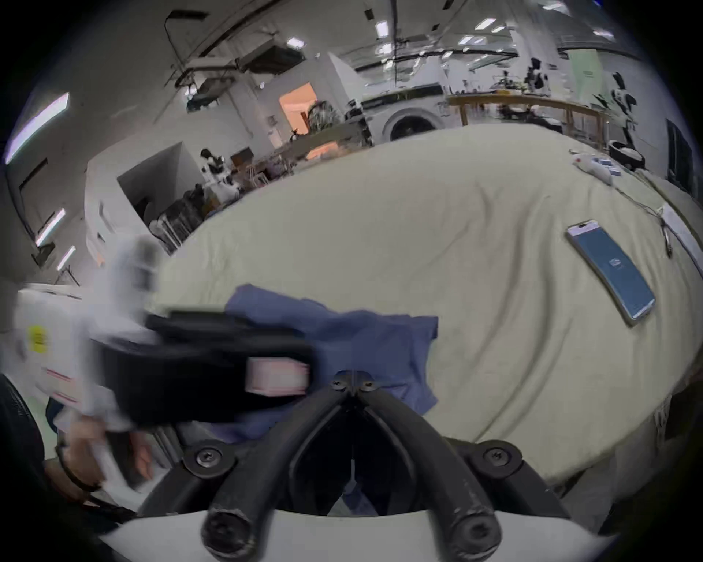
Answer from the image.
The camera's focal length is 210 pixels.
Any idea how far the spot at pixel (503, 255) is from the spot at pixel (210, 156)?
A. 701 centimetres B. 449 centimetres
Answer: B
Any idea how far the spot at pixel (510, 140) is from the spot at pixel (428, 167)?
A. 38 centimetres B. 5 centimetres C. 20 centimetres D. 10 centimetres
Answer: A
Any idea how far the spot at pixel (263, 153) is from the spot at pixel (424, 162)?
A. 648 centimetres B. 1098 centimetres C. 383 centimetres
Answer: A
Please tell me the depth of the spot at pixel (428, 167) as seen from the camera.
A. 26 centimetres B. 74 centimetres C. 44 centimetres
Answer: C
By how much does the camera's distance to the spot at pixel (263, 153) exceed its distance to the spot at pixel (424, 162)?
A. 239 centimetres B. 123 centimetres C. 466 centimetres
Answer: C
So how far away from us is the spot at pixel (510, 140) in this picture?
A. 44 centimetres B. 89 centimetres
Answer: A
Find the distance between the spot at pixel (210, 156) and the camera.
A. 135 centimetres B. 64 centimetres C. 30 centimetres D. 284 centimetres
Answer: D
